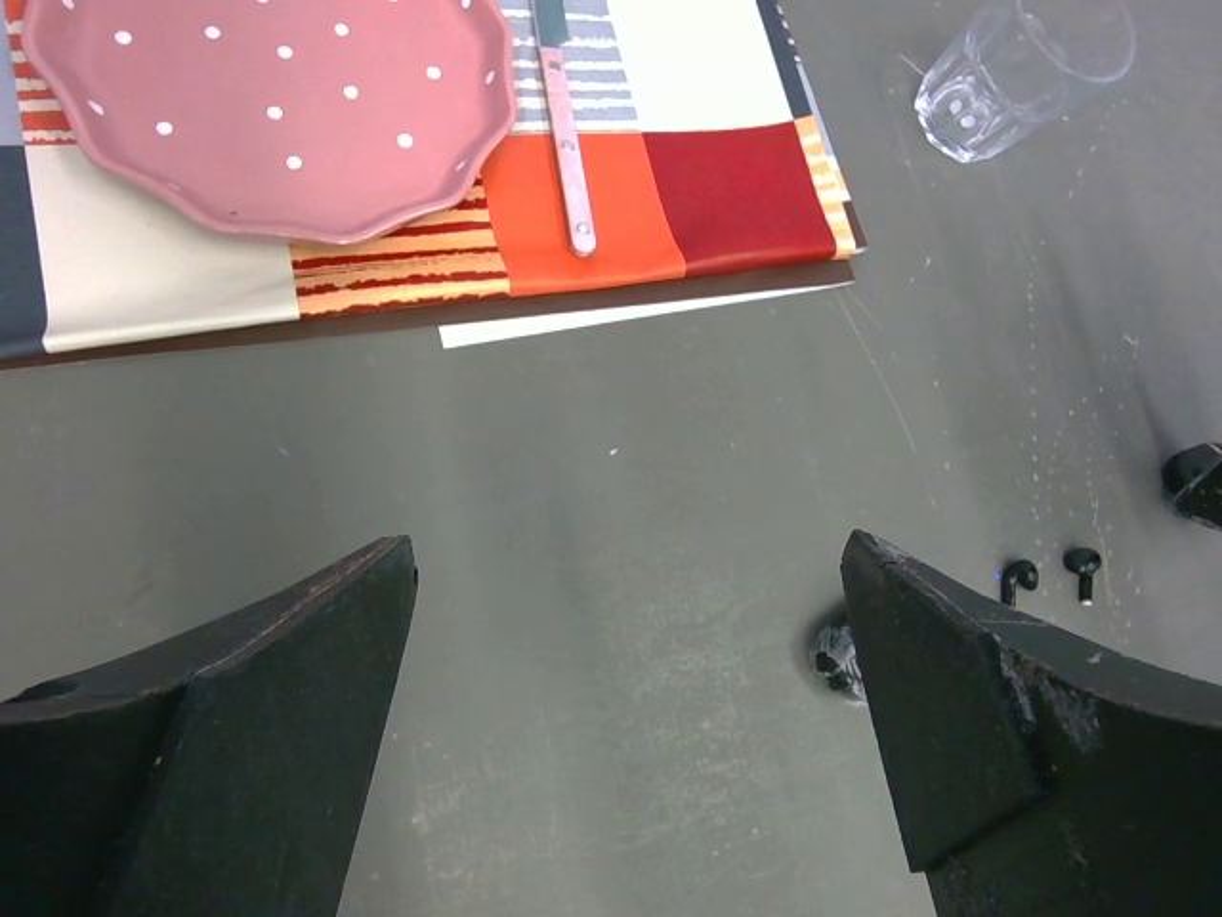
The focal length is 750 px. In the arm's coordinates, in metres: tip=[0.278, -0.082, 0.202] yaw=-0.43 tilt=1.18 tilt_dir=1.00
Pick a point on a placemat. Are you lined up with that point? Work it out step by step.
Placemat: pixel (711, 163)
Spot straight below the gripper: (493, 620)
Error right in the image ≈ 0.103 m
Error up in the image ≈ 0.242 m
Image right, in the arm's axes = (cos(yaw), sin(yaw)) = (cos(-0.43), sin(-0.43)) = (0.909, -0.417)
Image up, in the arm's axes = (-sin(yaw), cos(yaw)) = (0.417, 0.909)
Move = error right · image right + error up · image up = 0.103 · (0.909, -0.417) + 0.242 · (0.417, 0.909) = (0.195, 0.177) m
Target = tip + move = (0.278, -0.082) + (0.195, 0.177) = (0.473, 0.095) m
Length of the move = √(0.195² + 0.177²) = 0.263 m
Lined up (within 0.02 m)? 0.263 ≥ 0.02, so no
